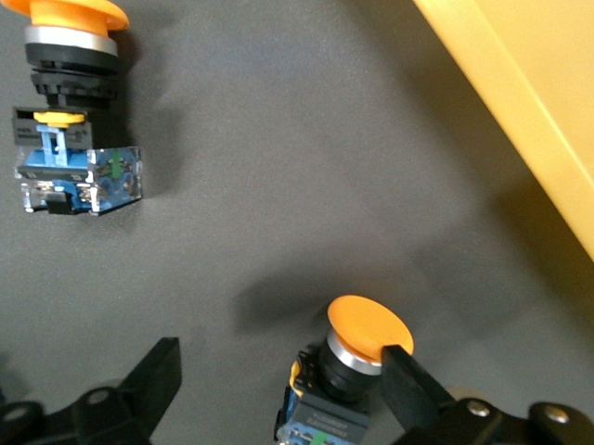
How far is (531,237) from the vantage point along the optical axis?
0.161 m

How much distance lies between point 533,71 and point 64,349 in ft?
0.830

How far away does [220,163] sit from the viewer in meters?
0.160

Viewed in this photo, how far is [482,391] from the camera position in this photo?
18.2 centimetres

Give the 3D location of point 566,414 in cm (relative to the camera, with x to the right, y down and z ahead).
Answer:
(8.2, 5.9, 10.9)

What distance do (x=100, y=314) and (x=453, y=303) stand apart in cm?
17.4

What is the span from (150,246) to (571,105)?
0.630 ft

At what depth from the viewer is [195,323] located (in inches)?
7.00

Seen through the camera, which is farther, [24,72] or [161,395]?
[24,72]

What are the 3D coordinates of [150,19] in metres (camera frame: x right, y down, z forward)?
(-0.061, -0.085, 0.147)

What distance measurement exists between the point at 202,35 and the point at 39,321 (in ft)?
0.527

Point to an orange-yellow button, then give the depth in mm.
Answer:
(356, 349), 148 mm

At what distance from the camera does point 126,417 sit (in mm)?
92

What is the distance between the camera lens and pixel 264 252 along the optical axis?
168 mm

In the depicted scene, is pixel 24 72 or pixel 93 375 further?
pixel 93 375

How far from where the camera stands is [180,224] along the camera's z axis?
166 mm

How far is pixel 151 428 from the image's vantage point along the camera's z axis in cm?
12.3

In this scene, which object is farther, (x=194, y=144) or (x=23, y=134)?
(x=194, y=144)
